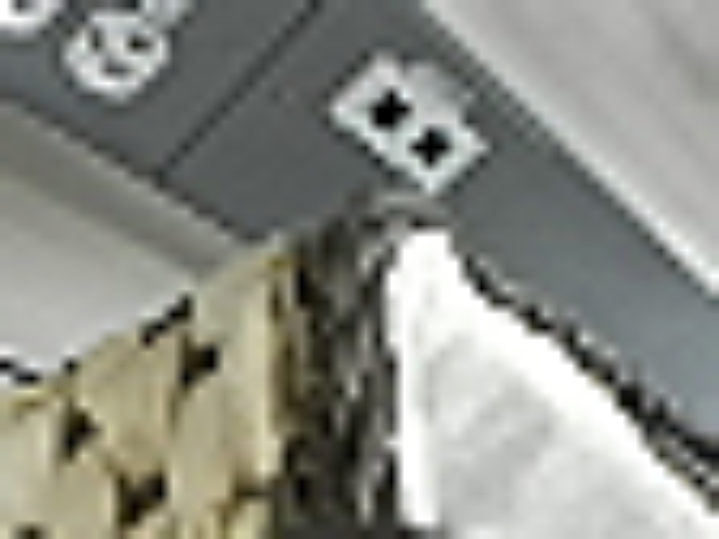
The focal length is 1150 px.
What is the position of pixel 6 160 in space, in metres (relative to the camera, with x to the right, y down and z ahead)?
(-0.139, -0.042, 0.519)

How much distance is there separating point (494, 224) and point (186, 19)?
0.176m

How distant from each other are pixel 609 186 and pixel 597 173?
0.226 feet

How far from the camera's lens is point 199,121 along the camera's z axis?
1.583ft

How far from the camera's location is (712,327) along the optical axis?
0.658 m

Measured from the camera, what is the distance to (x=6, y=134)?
1.683ft

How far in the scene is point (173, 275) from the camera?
0.576 m

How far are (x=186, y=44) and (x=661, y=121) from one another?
268 mm

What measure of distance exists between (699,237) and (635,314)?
0.267ft

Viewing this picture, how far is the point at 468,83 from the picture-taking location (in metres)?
0.505

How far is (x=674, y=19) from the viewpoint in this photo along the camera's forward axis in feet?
1.876

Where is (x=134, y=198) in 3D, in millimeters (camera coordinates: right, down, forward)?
(-95, -29, 545)

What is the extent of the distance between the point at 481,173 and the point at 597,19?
0.322 ft

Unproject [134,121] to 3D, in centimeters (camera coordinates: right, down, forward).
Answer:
(-8.1, -5.4, 47.3)

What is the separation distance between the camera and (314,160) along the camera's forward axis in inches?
19.93

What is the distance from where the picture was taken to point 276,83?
48.0 centimetres

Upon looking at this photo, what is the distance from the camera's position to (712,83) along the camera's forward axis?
1.984 feet
